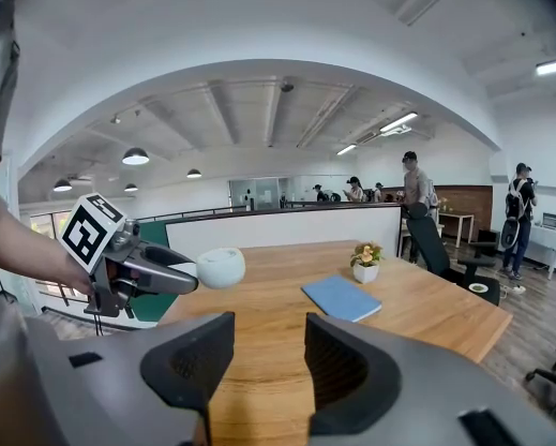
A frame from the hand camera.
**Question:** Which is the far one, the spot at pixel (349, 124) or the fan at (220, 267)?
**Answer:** The spot at pixel (349, 124) is more distant.

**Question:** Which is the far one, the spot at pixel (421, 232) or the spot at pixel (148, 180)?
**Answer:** The spot at pixel (148, 180) is more distant.

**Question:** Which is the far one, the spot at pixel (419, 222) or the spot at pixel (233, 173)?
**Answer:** The spot at pixel (233, 173) is more distant.

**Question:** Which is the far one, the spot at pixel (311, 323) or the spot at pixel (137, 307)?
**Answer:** The spot at pixel (137, 307) is more distant.

